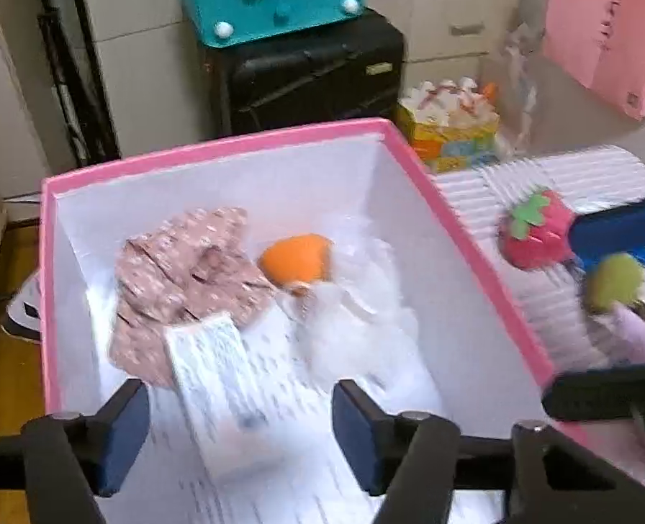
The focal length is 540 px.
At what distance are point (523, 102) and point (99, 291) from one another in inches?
47.19

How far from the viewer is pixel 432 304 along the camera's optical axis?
30.8cm

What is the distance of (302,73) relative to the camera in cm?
85.8

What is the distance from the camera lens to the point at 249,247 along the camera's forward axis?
355mm

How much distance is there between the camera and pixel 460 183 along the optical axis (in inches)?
17.97

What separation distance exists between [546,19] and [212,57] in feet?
2.44

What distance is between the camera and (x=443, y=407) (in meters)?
0.31

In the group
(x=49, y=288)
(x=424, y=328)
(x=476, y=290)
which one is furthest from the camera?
(x=424, y=328)

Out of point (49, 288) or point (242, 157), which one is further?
point (242, 157)

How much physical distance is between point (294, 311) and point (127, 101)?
2.686 feet

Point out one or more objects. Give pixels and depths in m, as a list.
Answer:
- strawberry plush (535, 239): 0.382 m
- striped mat (481, 196): 0.448 m
- pink floral cloth (178, 274): 0.295 m
- black suitcase (309, 65): 0.854 m
- white tissue pack (222, 389): 0.284 m
- orange soft toy (294, 260): 0.343 m

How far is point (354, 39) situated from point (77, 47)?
631 millimetres

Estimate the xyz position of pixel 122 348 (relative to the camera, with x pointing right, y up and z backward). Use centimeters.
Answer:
(-11.7, -5.1, -29.8)

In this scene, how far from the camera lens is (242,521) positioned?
262 millimetres

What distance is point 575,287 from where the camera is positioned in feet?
1.29

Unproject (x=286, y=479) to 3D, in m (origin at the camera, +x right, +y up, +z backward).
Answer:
(-0.017, -0.120, -0.281)

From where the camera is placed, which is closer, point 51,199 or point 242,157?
point 51,199

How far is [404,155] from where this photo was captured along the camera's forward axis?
0.30 m
